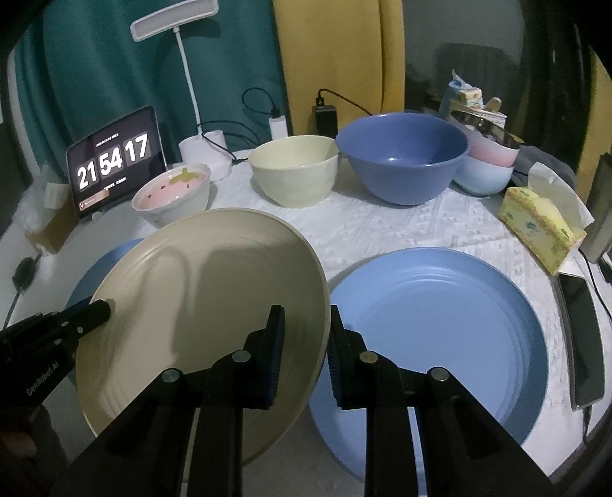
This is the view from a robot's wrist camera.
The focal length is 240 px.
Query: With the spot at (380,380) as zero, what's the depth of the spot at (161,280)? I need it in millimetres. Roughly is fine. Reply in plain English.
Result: Around 115 mm deeper.
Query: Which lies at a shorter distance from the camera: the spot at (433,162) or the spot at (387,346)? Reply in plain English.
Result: The nearer one is the spot at (387,346).
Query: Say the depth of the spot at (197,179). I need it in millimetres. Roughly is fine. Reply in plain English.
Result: Roughly 322 mm from the viewpoint.
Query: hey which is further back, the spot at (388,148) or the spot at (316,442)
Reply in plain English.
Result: The spot at (388,148) is deeper.
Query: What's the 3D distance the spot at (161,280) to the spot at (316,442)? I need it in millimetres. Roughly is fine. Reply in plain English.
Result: About 176 mm.
